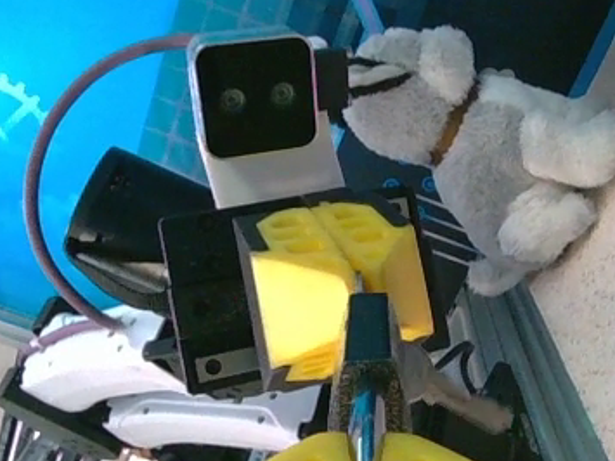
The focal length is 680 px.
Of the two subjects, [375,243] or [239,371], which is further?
[239,371]

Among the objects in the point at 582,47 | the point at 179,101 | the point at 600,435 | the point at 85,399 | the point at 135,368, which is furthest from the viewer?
the point at 179,101

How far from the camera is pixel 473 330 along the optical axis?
0.690 metres

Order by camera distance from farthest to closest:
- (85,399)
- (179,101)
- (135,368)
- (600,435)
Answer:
(179,101)
(85,399)
(135,368)
(600,435)

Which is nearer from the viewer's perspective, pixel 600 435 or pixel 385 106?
pixel 600 435

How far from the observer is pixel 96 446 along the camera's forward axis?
0.548 m

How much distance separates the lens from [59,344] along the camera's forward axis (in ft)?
1.654

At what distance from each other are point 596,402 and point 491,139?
0.205 metres

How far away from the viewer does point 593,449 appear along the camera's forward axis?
0.401 meters

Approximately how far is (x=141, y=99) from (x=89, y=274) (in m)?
0.444

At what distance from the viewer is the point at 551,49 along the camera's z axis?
2.240 ft

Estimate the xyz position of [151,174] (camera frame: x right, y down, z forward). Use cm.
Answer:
(-7.3, -2.7, 32.8)

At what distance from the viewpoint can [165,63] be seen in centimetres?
72.5

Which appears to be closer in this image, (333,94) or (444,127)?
(333,94)

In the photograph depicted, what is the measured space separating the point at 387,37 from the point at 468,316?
1.098 feet

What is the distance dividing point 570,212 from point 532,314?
0.337 ft

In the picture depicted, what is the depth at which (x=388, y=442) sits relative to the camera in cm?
8.7

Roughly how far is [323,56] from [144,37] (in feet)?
1.719

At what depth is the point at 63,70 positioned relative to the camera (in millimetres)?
740

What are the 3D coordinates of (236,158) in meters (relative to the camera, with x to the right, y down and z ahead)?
(-0.026, -0.027, 0.253)

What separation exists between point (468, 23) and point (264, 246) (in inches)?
21.94

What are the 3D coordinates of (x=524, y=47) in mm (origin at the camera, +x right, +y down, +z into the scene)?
(225, -190, 685)

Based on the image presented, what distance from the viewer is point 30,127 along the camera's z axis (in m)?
0.768
